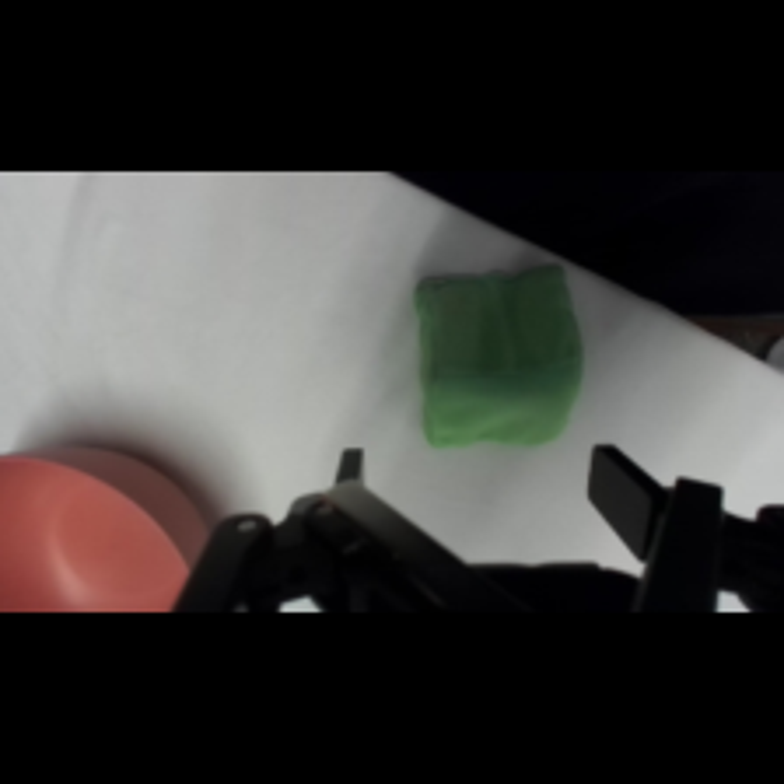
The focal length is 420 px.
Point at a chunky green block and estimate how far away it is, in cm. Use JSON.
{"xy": [502, 355], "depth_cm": 20.5}
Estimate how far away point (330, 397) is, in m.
0.255
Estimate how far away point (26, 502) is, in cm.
26.4
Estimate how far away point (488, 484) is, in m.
0.263
